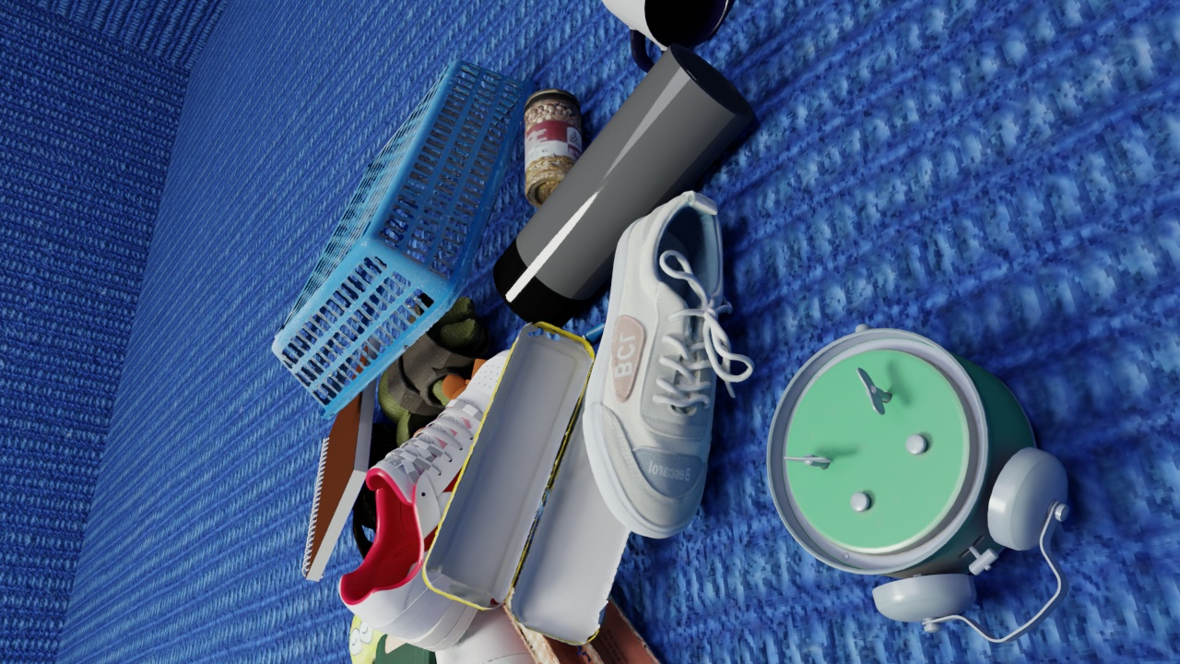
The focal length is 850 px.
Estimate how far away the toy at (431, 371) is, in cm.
86.0
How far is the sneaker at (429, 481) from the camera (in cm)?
62.3
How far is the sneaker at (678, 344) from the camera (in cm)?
57.0
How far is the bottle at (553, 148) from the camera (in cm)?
80.4
